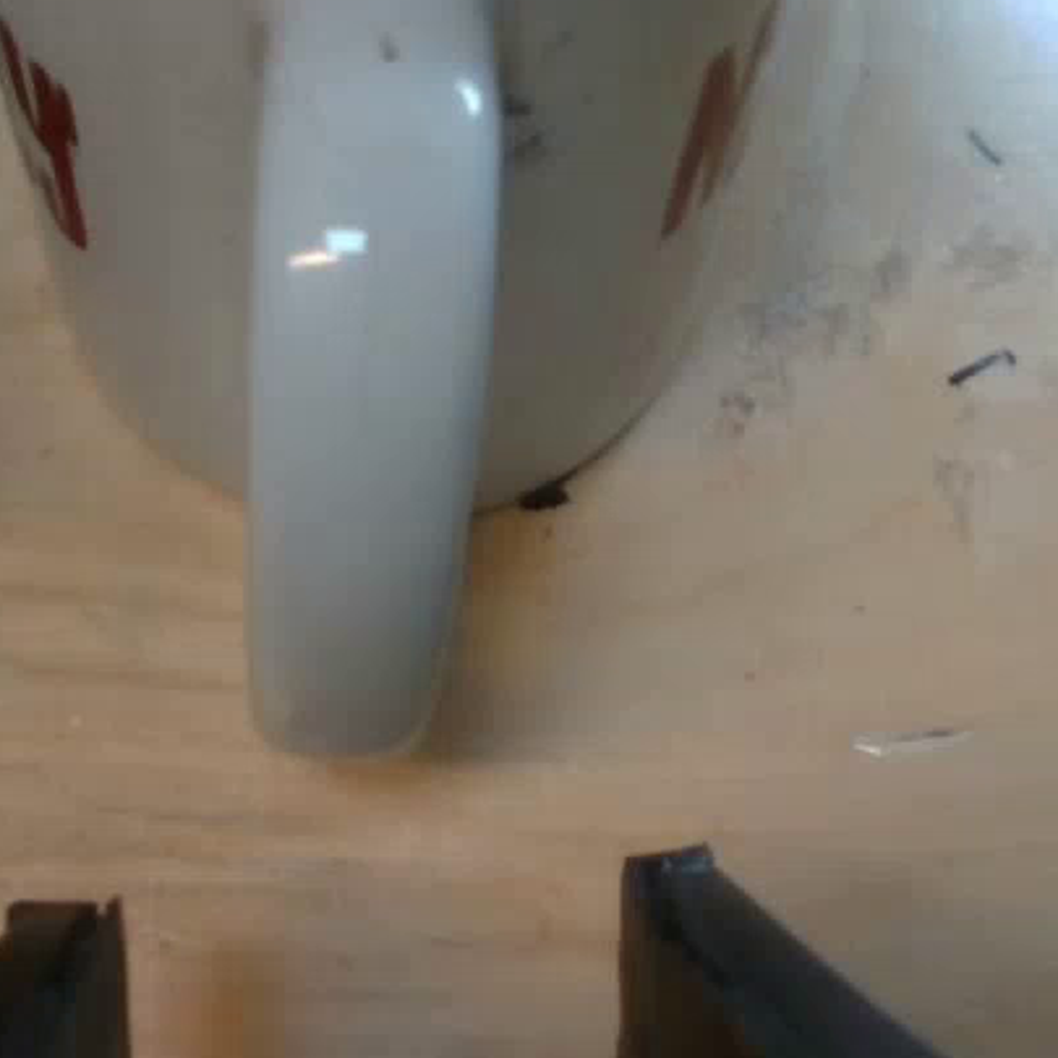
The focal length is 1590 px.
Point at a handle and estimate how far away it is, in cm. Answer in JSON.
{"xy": [367, 372], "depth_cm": 11.1}
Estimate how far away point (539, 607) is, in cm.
19.1
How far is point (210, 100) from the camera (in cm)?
13.3
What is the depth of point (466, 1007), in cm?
16.9
